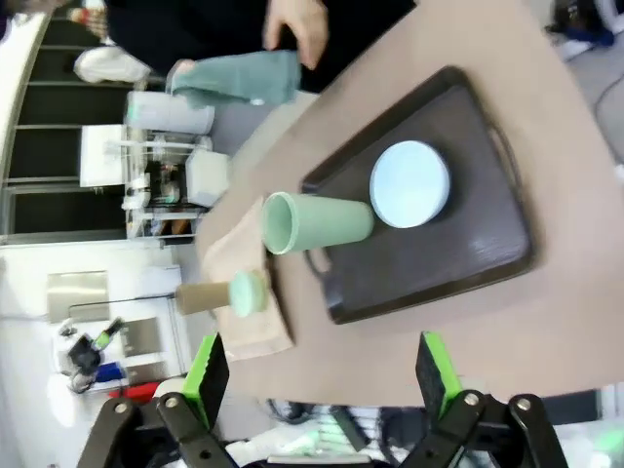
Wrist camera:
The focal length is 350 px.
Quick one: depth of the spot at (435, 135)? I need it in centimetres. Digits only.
46.4
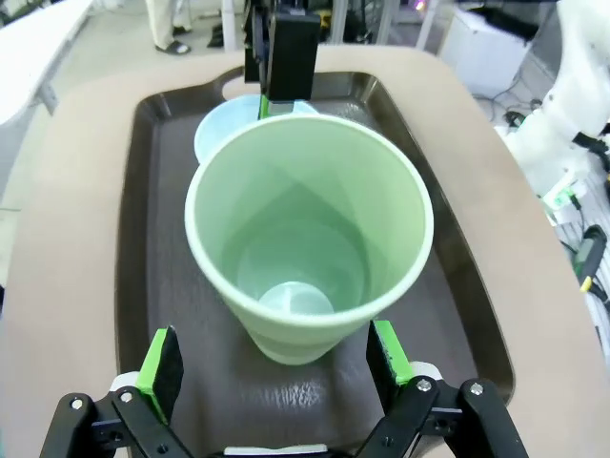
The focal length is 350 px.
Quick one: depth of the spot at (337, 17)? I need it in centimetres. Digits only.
162.7
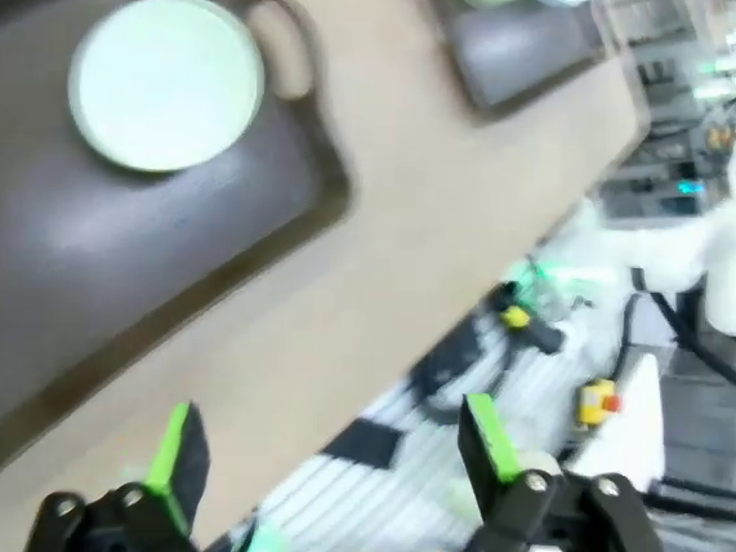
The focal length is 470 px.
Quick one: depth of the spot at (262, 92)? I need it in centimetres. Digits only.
33.9
